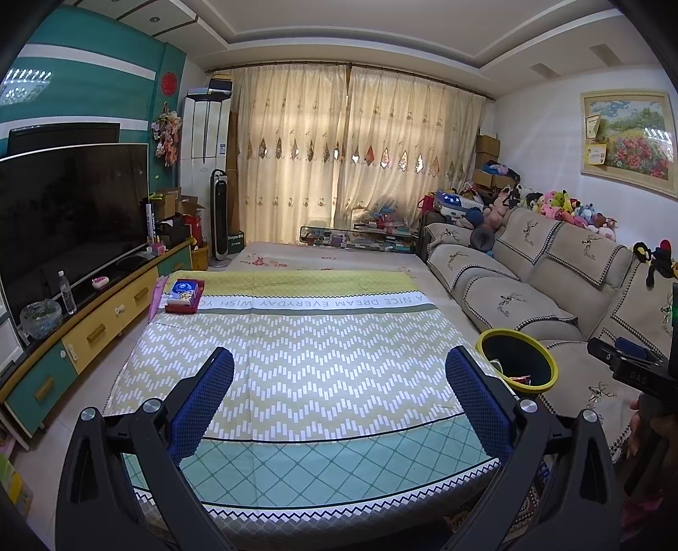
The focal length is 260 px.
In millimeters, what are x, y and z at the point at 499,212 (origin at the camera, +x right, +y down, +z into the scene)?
(1624, -667, 2179)

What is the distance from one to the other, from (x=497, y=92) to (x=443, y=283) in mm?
2527

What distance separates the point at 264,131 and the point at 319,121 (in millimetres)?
648

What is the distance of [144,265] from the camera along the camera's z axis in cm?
145.6

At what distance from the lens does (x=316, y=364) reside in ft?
1.269

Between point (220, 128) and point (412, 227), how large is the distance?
8.013 ft

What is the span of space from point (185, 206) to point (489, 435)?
2591 mm

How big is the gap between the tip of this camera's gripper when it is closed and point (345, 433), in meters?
0.210

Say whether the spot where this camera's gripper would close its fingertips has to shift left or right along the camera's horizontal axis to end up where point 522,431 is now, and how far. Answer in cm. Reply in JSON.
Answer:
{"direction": "right", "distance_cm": 5.4}

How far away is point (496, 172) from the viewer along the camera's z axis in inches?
87.22

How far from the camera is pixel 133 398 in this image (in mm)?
251

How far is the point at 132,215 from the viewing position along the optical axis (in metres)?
1.541

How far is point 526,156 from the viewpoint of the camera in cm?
194.5

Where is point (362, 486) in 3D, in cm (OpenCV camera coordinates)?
(2.7, 21.7, 20.9)

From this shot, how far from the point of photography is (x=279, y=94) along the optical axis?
2423 mm

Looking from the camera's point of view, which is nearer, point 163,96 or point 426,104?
point 163,96

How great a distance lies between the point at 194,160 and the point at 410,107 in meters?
2.468

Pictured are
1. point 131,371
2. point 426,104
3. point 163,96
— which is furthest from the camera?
point 426,104

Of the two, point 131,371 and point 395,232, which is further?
point 395,232

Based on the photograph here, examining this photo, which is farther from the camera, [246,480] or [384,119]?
[384,119]

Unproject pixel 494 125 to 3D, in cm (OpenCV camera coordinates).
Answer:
(199.7, -194.6, 242.9)

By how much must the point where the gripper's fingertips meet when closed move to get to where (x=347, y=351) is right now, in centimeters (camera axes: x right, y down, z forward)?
(1.8, 8.5, 29.2)

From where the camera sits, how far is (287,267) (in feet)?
7.072

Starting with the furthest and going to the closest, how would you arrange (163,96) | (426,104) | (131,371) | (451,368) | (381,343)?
(426,104)
(163,96)
(381,343)
(131,371)
(451,368)

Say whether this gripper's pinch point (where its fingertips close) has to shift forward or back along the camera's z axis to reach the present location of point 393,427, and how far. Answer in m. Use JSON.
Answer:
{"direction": "forward", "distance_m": 0.157}

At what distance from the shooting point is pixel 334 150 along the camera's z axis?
2.776 m

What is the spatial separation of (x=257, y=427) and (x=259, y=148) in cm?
305.2
